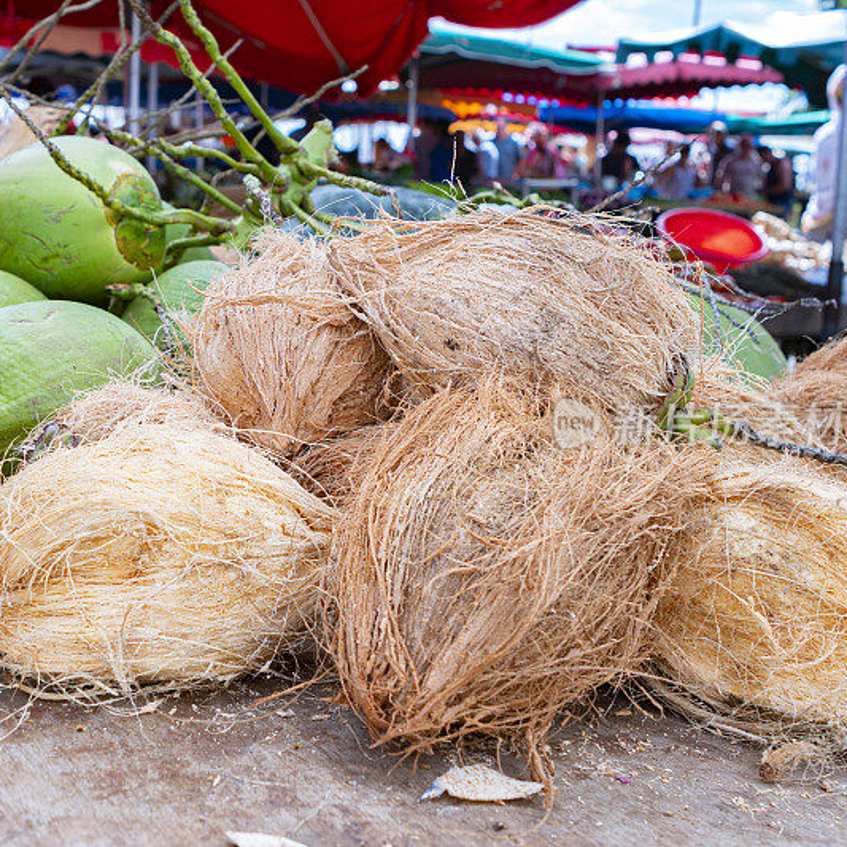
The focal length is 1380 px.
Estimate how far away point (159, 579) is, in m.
0.904
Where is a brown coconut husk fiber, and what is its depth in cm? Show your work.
Pixel: (499, 568)
Edge pixels: (363, 717), (614, 437)
Size in pixels = √((614 - 363)² + (717 - 437)²) = 376 px
Physical size ≈ 23.3 cm
Distance = focal length · physical size / size in pixels = 1380 · 23.3 / 376 = 85.5 cm
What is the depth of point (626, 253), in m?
0.982
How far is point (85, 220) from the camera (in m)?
1.260
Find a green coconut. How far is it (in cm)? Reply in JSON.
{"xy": [2, 390], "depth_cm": 109.3}
